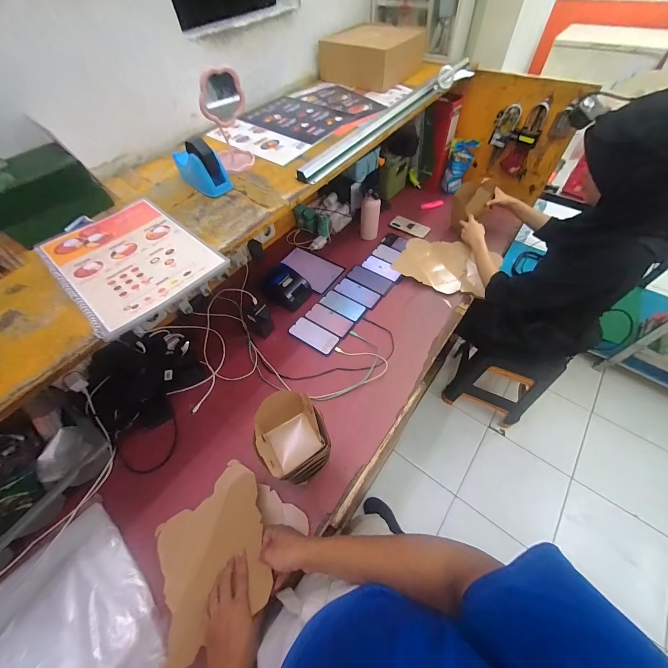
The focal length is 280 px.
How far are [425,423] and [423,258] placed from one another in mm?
903

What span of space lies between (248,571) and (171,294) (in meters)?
0.520

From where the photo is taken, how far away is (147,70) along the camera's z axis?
2.191 feet

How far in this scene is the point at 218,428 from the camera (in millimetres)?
787

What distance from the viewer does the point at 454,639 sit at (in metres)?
0.323

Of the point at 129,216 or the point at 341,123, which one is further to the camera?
the point at 341,123

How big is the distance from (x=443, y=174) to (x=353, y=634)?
1.564m

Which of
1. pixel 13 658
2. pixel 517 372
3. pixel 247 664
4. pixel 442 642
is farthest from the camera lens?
pixel 517 372

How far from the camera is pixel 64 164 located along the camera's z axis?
530mm

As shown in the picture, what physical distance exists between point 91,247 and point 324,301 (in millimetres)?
632

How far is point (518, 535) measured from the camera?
1.257 meters

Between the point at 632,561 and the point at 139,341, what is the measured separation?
2166mm

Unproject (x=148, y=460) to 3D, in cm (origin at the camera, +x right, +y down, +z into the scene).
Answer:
(-48.7, 33.2, 74.0)

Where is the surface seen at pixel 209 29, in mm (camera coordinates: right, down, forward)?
(-322, -786, 727)

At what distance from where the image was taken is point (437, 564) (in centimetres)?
36.6

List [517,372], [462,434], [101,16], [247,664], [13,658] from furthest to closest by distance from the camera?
[462,434] → [517,372] → [101,16] → [13,658] → [247,664]

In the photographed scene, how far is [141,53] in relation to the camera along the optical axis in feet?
2.127

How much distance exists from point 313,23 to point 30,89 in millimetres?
854

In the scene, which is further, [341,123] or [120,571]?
[341,123]

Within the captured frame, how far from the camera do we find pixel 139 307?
46.0cm

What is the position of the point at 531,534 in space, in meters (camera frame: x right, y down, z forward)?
(0.879, 0.896, 1.255)

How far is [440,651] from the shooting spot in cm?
32.6

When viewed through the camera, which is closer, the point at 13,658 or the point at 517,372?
the point at 13,658
